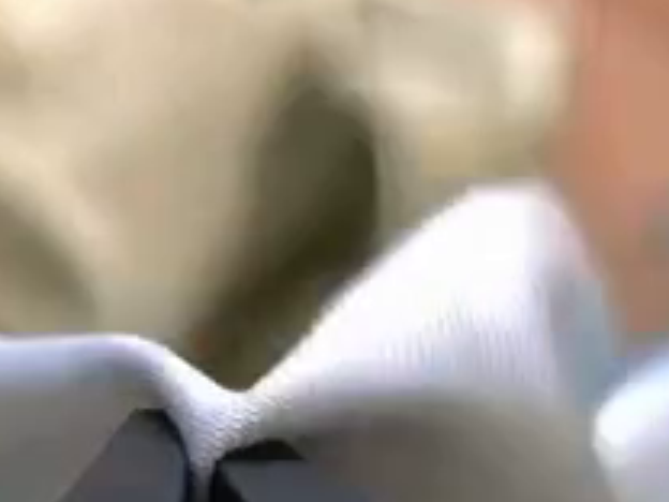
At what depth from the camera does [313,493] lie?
8.5 centimetres

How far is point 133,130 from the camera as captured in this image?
0.211m

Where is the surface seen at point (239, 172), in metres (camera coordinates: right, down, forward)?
(-0.020, -0.016, 0.217)

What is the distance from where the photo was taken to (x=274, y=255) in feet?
0.752

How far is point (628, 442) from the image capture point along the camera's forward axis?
0.827ft

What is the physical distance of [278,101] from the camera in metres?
0.220

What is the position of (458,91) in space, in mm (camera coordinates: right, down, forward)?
(24, -33, 231)

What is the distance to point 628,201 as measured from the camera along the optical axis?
0.302 meters

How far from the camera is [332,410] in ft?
0.349

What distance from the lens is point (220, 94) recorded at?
21.5cm

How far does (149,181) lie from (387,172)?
0.159 ft

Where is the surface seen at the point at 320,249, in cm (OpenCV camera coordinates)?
(-0.4, 0.0, 23.7)

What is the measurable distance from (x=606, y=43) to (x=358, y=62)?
0.119 m

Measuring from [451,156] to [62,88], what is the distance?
0.080 metres

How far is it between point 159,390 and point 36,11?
13.8 cm

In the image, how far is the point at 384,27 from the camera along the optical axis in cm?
23.9
